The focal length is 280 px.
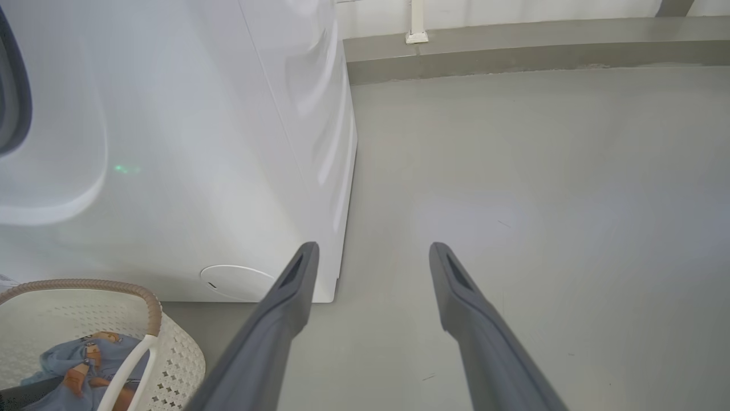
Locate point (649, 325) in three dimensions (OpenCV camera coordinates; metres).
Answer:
(0.362, 0.154, 0.339)

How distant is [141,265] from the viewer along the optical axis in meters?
0.346

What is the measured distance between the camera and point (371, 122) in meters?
0.732

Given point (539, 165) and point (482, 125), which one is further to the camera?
point (482, 125)

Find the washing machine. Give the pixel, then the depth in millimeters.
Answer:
(199,142), 195 millimeters

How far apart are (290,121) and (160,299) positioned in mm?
395

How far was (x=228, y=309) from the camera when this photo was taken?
1.421 feet

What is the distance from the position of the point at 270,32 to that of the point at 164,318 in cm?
31.3

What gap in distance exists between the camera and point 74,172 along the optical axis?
0.810ft

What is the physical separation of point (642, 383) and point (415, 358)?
10.25 inches

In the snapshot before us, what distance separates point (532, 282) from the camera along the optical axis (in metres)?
0.399

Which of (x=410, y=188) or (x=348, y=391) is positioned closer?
(x=348, y=391)

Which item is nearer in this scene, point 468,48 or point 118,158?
point 118,158

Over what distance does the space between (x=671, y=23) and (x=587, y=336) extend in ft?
3.613

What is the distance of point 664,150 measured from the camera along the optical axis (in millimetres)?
537

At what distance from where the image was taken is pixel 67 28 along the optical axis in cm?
14.8

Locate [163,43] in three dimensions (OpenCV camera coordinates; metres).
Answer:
(-0.110, -0.088, 0.146)

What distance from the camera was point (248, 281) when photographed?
1.204ft
